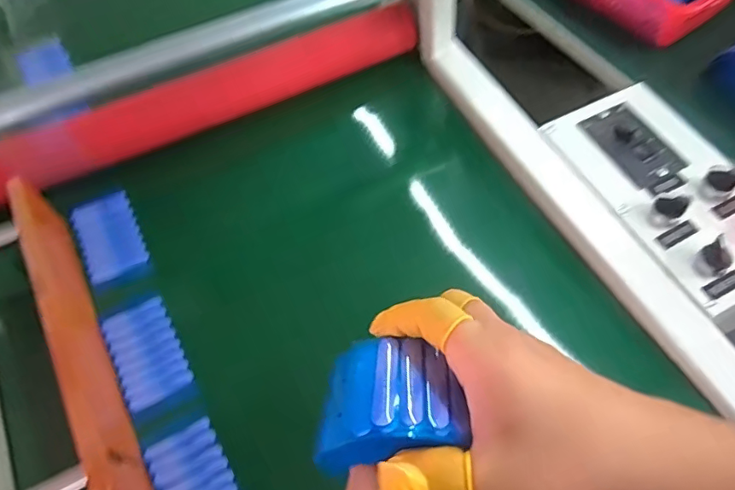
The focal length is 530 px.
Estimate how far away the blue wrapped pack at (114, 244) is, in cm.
50.2
